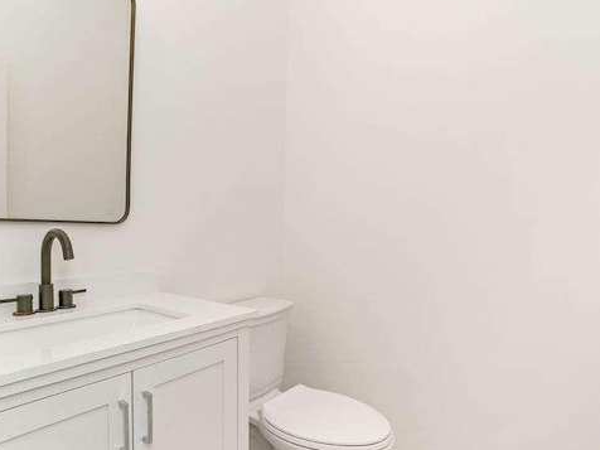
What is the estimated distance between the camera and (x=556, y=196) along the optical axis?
139 cm

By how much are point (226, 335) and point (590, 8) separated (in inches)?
61.6

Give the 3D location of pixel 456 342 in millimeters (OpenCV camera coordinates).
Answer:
(623, 464, 1601)

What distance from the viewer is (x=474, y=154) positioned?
1.55 m

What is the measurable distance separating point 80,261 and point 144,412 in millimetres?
567

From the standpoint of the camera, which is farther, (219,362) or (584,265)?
(584,265)

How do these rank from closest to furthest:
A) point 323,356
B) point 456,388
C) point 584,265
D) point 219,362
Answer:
point 219,362 < point 584,265 < point 456,388 < point 323,356

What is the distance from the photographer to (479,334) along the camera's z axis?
1.55m

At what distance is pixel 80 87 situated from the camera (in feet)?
4.26

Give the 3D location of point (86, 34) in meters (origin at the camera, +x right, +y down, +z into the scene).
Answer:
(-0.66, -0.59, 1.31)

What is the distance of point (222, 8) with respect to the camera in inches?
67.9

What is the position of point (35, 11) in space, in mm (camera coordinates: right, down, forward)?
(-739, -598, 1194)

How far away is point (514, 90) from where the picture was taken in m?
1.47

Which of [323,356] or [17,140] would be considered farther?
[323,356]

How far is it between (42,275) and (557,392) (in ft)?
5.50

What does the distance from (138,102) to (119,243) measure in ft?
1.59

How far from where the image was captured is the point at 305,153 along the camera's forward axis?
79.3 inches

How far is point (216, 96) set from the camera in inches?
67.0

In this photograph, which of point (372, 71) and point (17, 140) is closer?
point (17, 140)

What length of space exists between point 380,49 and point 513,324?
1.24 metres

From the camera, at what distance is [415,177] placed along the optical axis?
169 centimetres

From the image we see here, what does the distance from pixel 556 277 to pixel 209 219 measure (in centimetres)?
131

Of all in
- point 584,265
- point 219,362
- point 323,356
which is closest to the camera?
point 219,362
